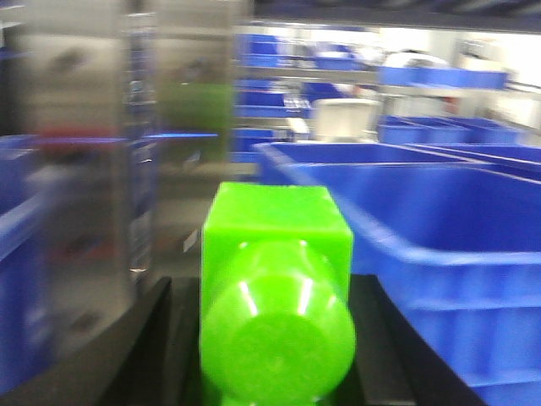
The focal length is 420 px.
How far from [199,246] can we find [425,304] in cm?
13.2

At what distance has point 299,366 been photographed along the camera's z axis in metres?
0.080

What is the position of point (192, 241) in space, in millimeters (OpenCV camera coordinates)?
(-41, 34, 250)

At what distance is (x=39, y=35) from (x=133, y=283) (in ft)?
0.465

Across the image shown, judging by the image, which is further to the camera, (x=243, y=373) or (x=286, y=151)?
(x=286, y=151)

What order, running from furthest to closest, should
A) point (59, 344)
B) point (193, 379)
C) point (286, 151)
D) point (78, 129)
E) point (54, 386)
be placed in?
point (286, 151) → point (59, 344) → point (78, 129) → point (193, 379) → point (54, 386)

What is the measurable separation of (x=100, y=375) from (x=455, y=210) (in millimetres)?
679

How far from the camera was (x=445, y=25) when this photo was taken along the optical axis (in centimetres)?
107.0

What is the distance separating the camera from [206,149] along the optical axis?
0.234 meters

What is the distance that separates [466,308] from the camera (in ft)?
0.771

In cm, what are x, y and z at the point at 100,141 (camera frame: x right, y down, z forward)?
(-8.3, -2.2, 21.8)

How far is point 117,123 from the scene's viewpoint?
21.7 centimetres

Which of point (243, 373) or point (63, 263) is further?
point (63, 263)

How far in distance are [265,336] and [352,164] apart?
602 millimetres

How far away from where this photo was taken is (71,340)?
0.252 m

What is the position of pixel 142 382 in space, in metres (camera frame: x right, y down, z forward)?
(-0.023, 0.038, 0.081)

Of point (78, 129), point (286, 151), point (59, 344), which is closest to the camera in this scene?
point (78, 129)

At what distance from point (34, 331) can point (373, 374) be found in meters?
0.300

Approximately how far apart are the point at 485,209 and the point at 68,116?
59.4cm

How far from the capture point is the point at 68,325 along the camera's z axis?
0.248 meters

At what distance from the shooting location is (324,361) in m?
0.080

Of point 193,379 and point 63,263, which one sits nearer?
point 193,379

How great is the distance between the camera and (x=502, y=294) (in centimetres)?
23.9
